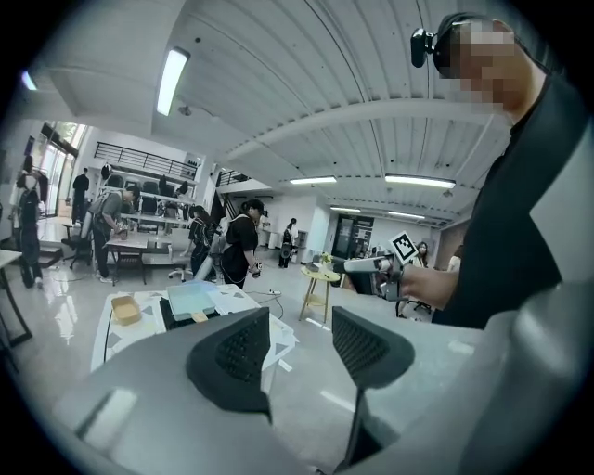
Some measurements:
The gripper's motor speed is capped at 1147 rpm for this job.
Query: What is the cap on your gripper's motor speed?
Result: The motor speed is capped at 1147 rpm.
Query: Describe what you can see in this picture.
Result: Several people are standing and working around tables in a bright, open indoor space, with a person in a dark top close by on the right and two dark gripper jaws in the foreground.
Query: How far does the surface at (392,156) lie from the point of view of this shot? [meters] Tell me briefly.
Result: Roughly 1.95 m.
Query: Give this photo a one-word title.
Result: Workshop
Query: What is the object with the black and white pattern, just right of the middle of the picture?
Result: It is a square marker tag with a black and white pattern.
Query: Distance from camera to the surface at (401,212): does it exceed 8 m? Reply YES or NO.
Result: NO
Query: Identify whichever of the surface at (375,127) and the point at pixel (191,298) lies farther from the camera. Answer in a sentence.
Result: The surface at (375,127) is further.
